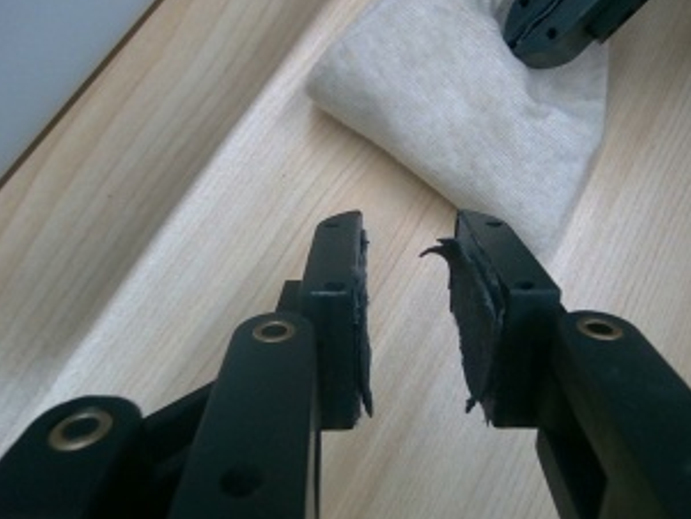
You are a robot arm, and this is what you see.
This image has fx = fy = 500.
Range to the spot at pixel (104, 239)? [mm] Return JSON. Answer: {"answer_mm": 148}
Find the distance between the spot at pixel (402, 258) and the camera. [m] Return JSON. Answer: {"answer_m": 0.154}
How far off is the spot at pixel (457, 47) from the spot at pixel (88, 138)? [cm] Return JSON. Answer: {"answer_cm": 11.3}
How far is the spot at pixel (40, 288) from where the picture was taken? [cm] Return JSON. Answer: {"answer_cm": 14.3}
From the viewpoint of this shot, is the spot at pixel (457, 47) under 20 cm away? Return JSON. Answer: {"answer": true}
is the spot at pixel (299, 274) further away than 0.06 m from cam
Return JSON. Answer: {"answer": true}
